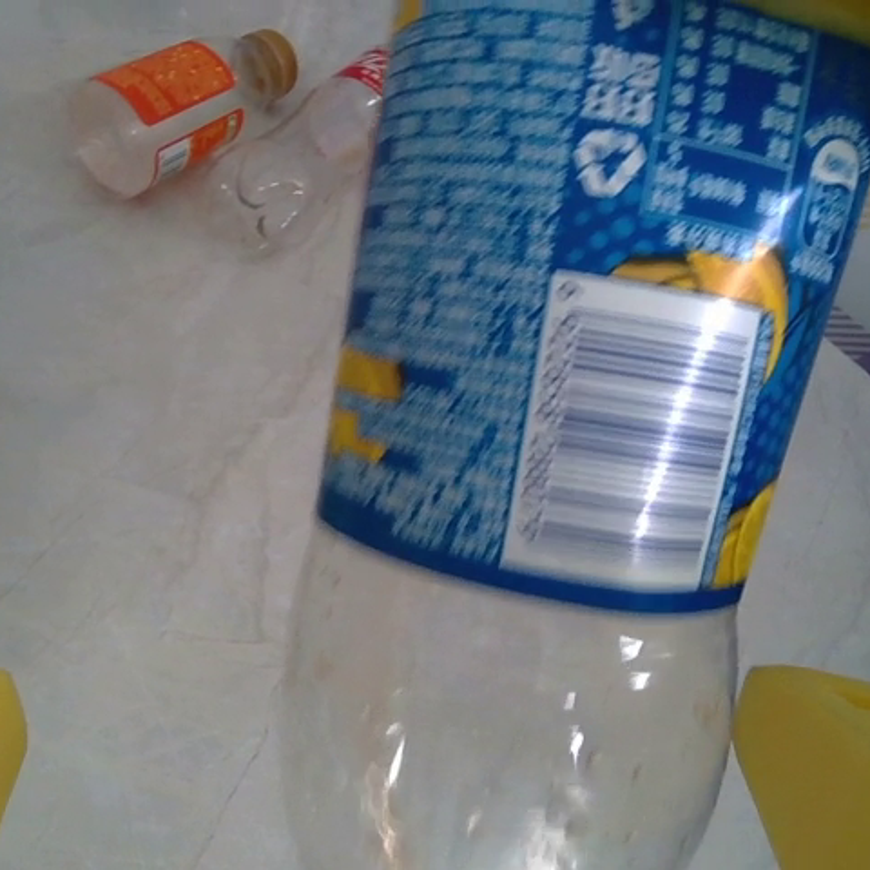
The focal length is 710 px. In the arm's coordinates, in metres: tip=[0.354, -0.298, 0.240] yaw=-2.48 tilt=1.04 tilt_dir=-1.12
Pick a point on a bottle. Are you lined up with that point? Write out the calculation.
Bottle: pixel (158, 113)
Going straight down, the gripper lands at: (186, 817)
Gap right in the picture: about -0.060 m
Gap up in the picture: about 0.307 m
Picture right, in the arm's axes = (cos(yaw), sin(yaw)) = (cos(-2.48), sin(-2.48)) = (-0.789, -0.614)
Picture up, in the arm's axes = (-sin(yaw), cos(yaw)) = (0.614, -0.789)
Move = gap right * picture right + gap up * picture up = -0.060 * (-0.789, -0.614) + 0.307 * (0.614, -0.789) = (0.236, -0.205) m
New position = tip + move = (0.354, -0.298) + (0.236, -0.205) = (0.590, -0.503) m
Length of the move = sqrt(0.236^2 + (-0.205)^2) = 0.313 m
Lined up (within 0.02 m)? 0.313 >= 0.02, so no
